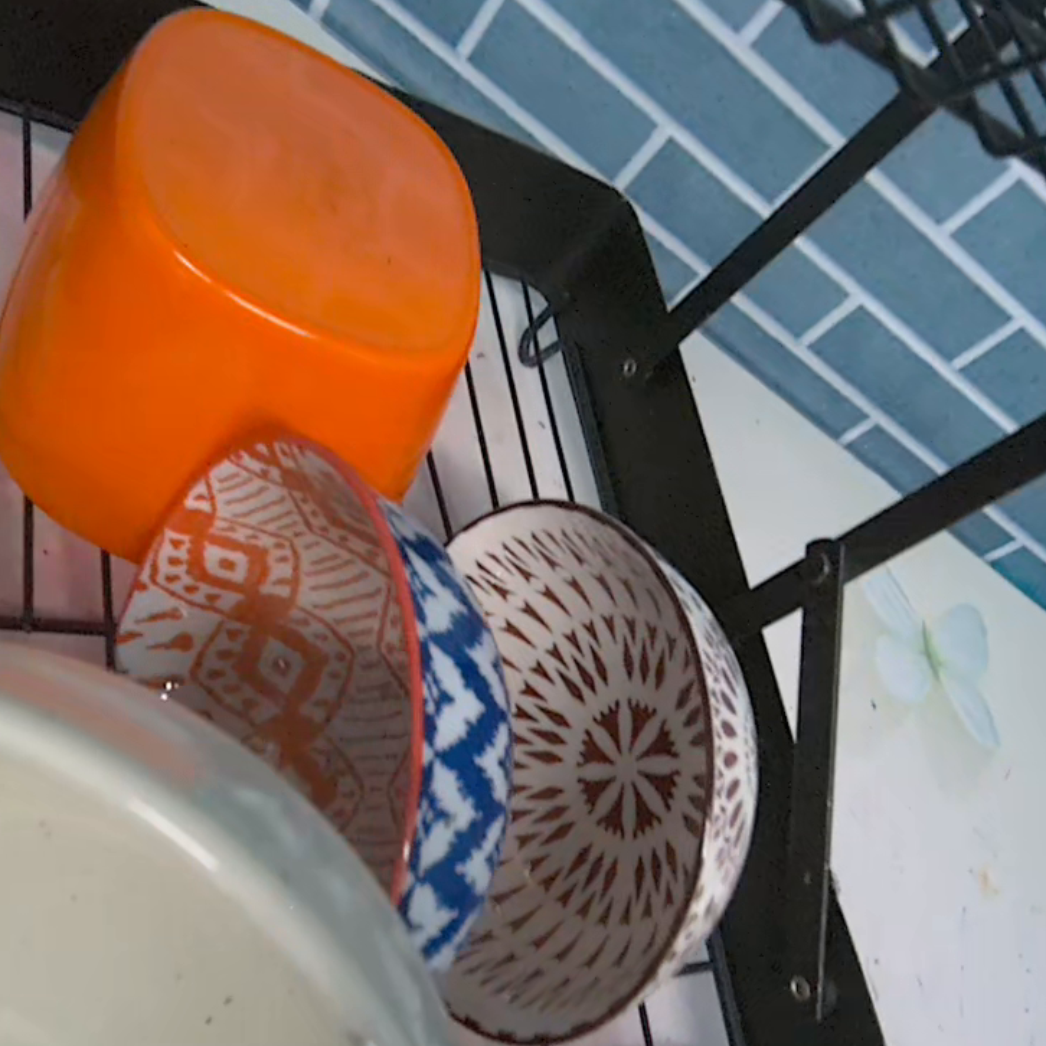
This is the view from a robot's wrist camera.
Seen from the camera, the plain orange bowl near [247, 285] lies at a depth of 18.8 cm.
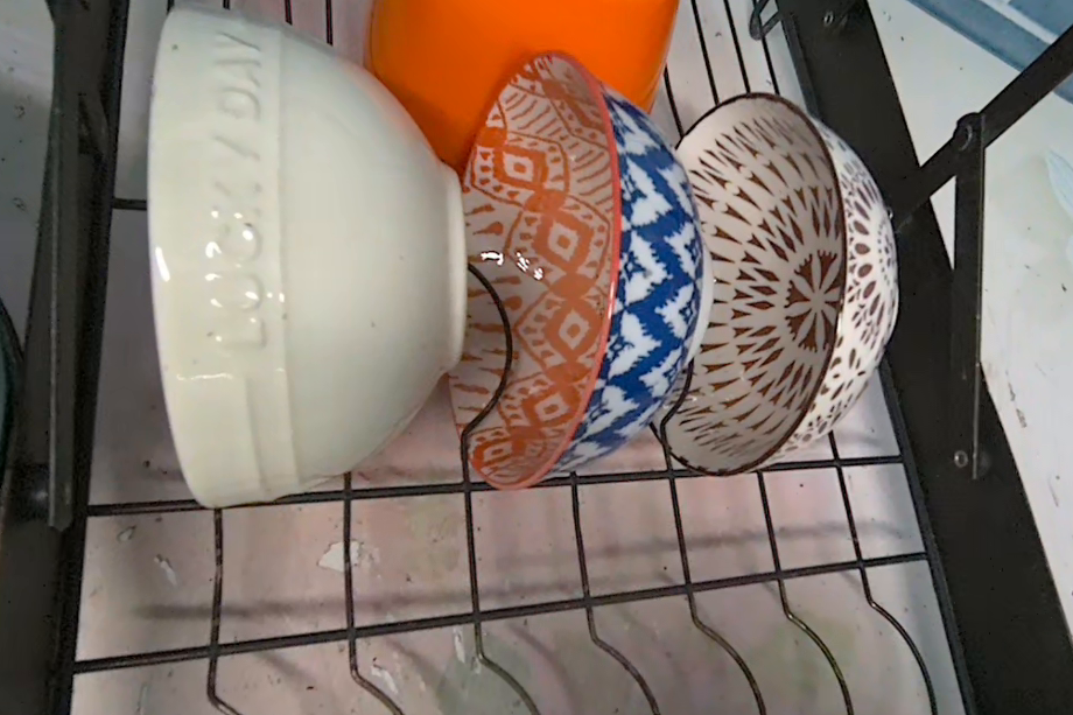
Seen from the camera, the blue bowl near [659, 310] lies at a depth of 19.3 cm.
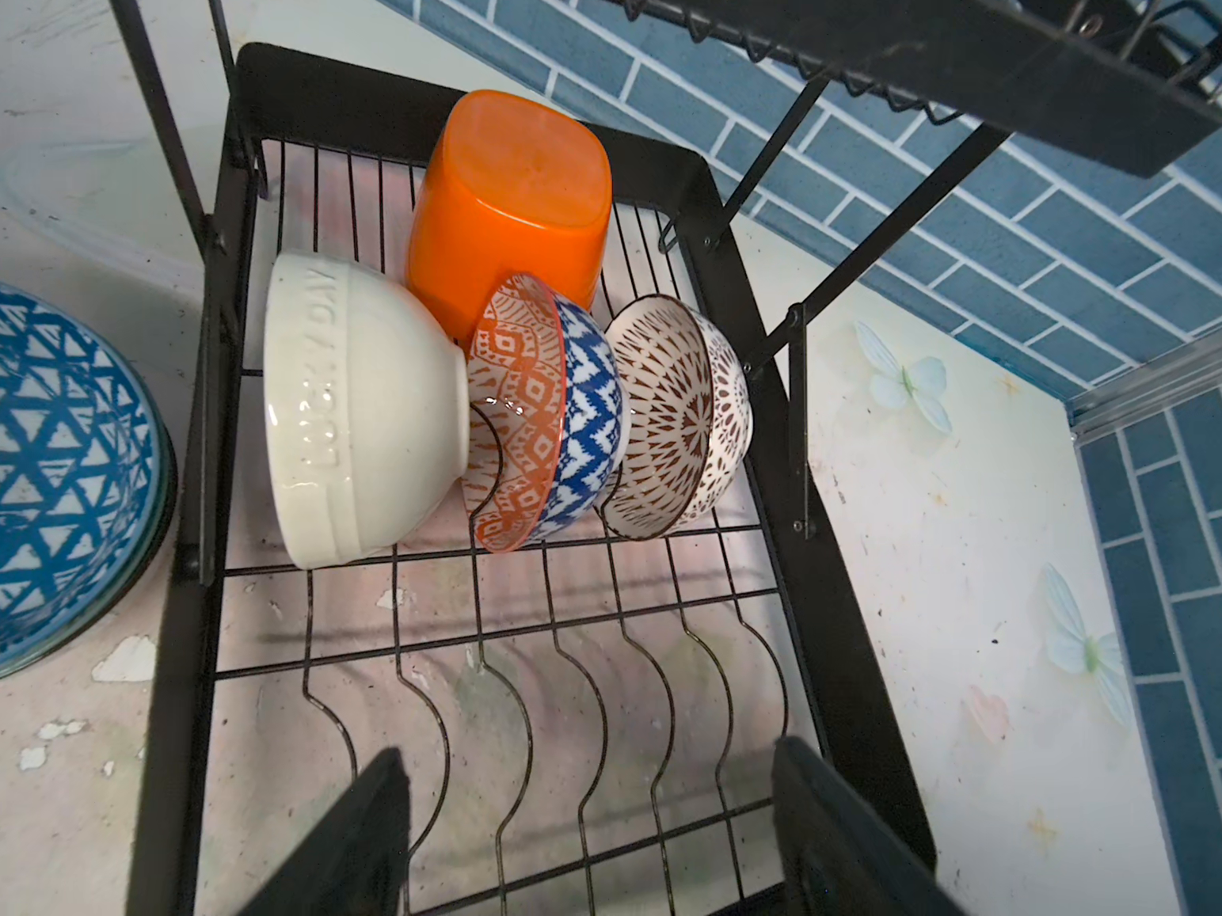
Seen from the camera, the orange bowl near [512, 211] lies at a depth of 24.0 cm.
